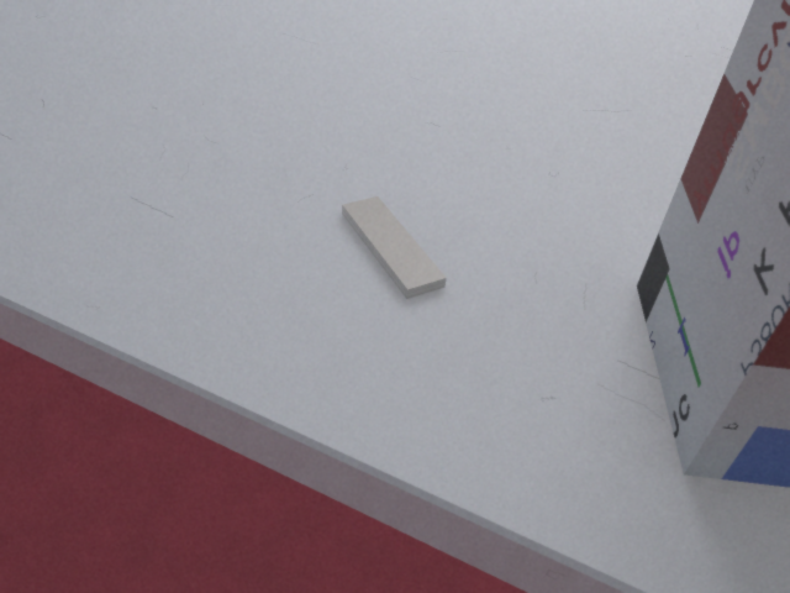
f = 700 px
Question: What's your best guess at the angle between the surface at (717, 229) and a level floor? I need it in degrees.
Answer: 90

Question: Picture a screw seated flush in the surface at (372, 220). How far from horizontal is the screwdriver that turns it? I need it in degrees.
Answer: 90

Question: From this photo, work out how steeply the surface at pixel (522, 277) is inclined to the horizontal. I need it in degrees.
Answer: 0

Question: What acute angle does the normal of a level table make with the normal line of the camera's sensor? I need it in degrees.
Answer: 48

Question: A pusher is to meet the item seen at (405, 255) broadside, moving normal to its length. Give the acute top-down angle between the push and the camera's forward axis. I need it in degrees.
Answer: 62

